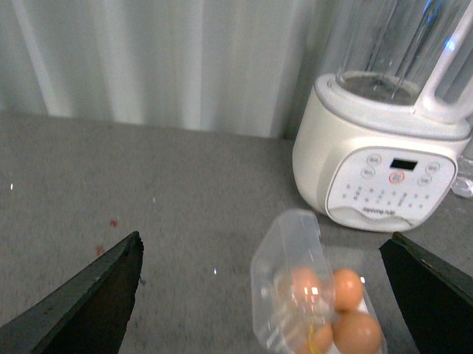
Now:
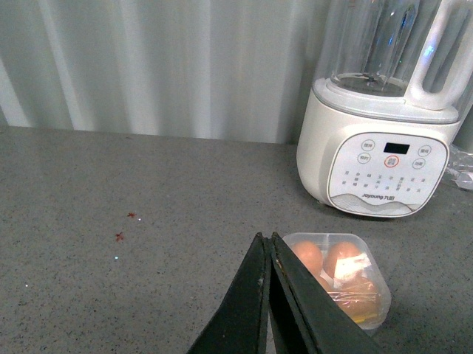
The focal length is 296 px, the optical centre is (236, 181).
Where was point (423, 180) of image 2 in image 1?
[426, 197]
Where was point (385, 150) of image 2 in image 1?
[391, 166]
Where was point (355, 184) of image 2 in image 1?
[355, 198]
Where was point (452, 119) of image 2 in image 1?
[464, 135]
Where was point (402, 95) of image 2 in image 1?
[412, 104]
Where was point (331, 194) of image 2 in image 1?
[329, 206]
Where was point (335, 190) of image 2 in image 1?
[334, 203]
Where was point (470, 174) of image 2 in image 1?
[467, 181]
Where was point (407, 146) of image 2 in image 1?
[415, 162]
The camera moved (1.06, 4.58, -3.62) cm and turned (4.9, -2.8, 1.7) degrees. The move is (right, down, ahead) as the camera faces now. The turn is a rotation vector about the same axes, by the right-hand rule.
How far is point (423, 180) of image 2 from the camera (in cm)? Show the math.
Match in image 1: (426, 197)
Lens distortion: small
Corrected for the turn = (426, 197) rotated by (-4.9, 2.8, -1.7) degrees = (449, 217)
Parallax in y = 217 - 180 = 37 px
Pixels from centre = 217 - 181 = 36 px
Depth = (focal length * move down - pixels from centre * move ahead) / parallax = (296 * 4.58 - 36 * (-3.62)) / 37 = (1355.68 - (-130.32)) / 37 = 1486 / 37 = 40.2 cm
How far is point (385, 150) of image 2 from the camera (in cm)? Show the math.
Match in image 1: (391, 166)
Lens distortion: small
Corrected for the turn = (391, 166) rotated by (-4.9, 2.8, -1.7) degrees = (410, 186)
Parallax in y = 186 - 150 = 36 px
Pixels from centre = 186 - 181 = 5 px
Depth = (focal length * move down - pixels from centre * move ahead) / parallax = (296 * 4.58 - 5 * (-3.62)) / 36 = (1355.68 - (-18.1)) / 36 = 1373.78 / 36 = 38.2 cm
